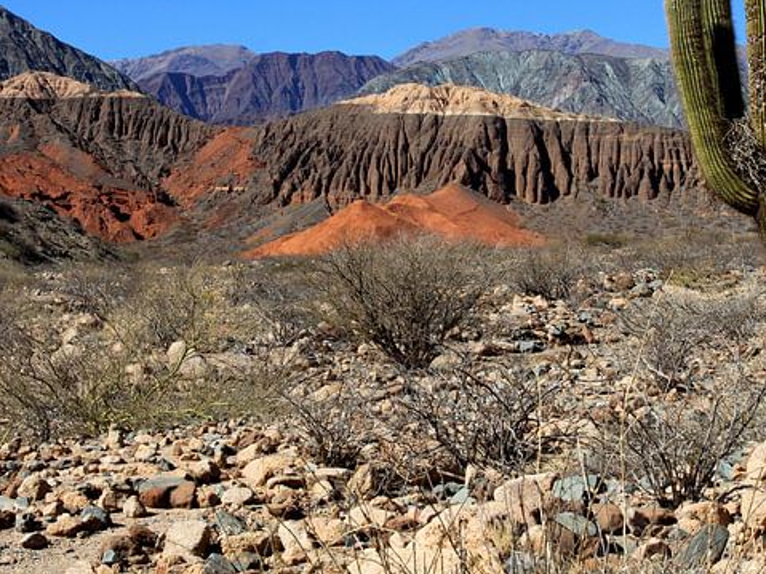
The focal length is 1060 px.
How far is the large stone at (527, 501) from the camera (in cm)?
396.3
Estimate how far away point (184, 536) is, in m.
4.645
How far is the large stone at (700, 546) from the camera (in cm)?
334.2
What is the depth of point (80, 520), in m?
5.547
